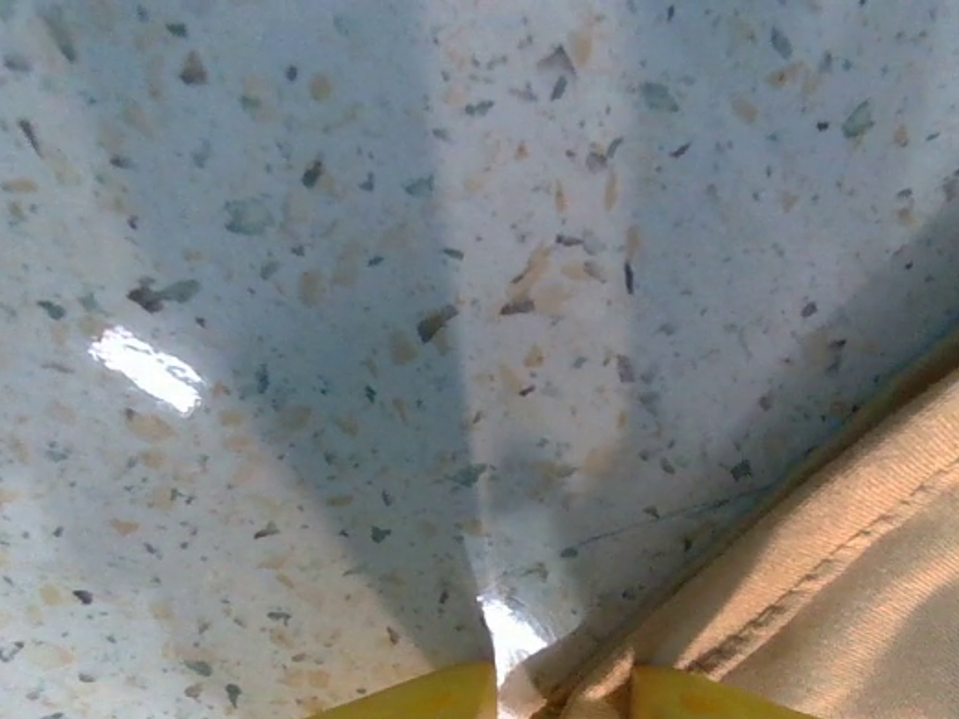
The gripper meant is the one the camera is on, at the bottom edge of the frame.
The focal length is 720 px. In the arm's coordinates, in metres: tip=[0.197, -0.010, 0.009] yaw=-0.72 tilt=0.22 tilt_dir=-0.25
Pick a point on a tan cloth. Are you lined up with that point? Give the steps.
Tan cloth: pixel (932, 593)
Going straight down, the gripper lands at: (563, 703)
Error right in the picture ~ 0.048 m
Error up in the picture ~ 0.013 m
Picture right, in the arm's axes = (cos(yaw), sin(yaw)) = (cos(-0.72), sin(-0.72)) = (0.752, -0.659)
Picture up, in the arm's axes = (-sin(yaw), cos(yaw)) = (0.659, 0.752)
Move = error right * picture right + error up * picture up = 0.048 * (0.752, -0.659) + 0.013 * (0.659, 0.752) = (0.045, -0.022) m
Goal = tip + move = (0.197, -0.010) + (0.045, -0.022) = (0.242, -0.032) m
Distance to move = sqrt(0.045**2 + (-0.022)**2) = 0.050 m
Lined up (within 0.02 m)? 0.050 >= 0.02, so no
